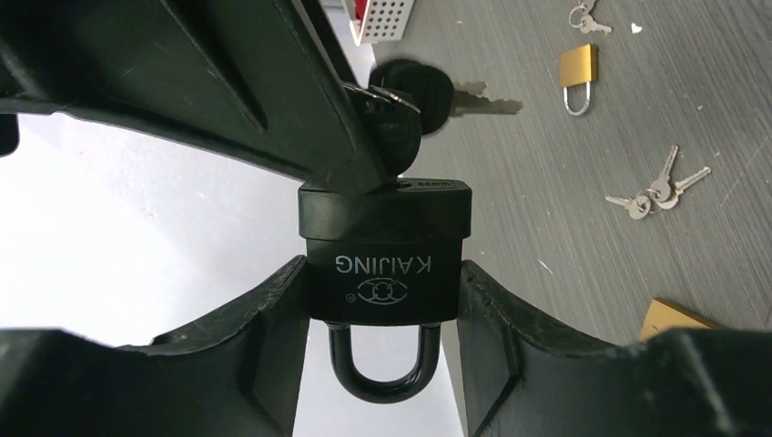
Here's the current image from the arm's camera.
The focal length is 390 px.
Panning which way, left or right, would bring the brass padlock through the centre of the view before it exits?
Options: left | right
right
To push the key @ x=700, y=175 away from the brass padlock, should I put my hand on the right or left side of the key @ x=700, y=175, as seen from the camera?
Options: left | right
left
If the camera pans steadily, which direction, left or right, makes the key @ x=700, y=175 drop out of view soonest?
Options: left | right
left
